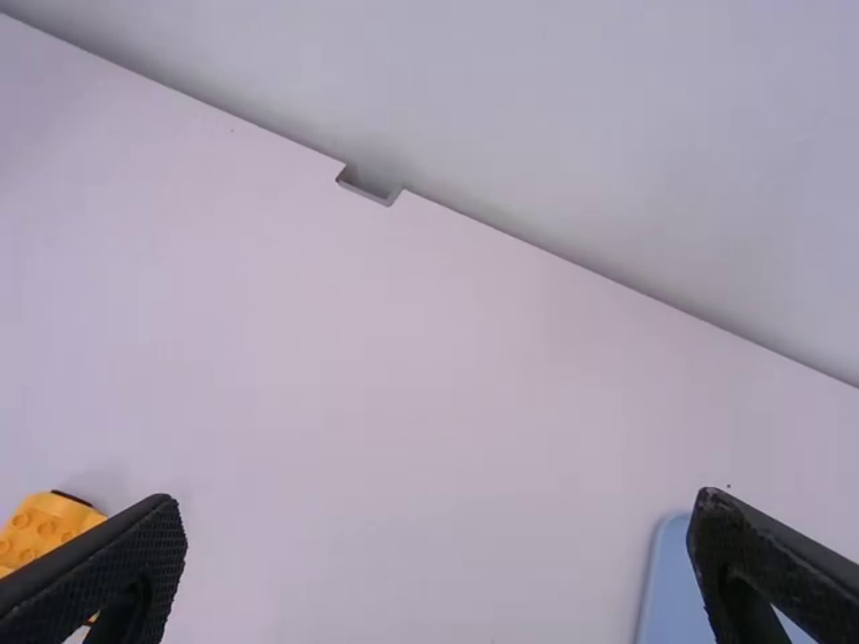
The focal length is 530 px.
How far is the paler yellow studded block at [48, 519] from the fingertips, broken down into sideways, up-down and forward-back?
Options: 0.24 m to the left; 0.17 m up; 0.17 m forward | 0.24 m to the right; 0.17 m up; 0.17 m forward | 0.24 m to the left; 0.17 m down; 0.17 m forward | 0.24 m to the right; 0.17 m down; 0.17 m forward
0.24 m to the left; 0.17 m down; 0.17 m forward

